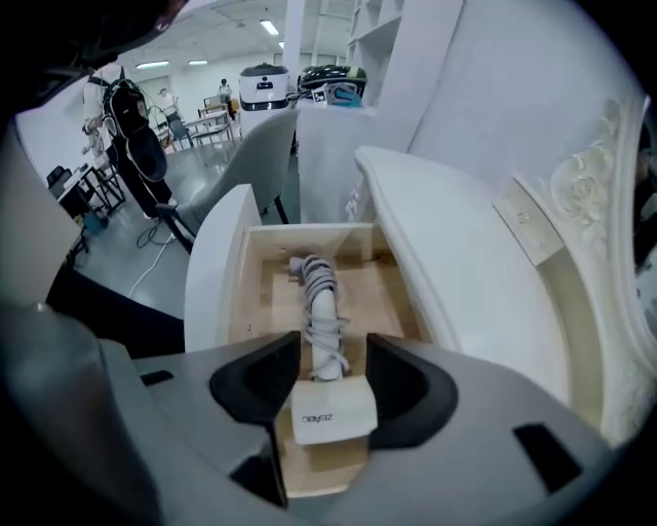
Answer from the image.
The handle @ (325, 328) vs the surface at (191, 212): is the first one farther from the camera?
no

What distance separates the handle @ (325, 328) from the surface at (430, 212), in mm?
202mm

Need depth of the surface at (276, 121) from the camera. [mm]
262mm

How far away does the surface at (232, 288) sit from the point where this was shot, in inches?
5.6in

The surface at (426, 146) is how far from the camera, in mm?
583mm

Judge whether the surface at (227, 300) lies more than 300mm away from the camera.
no

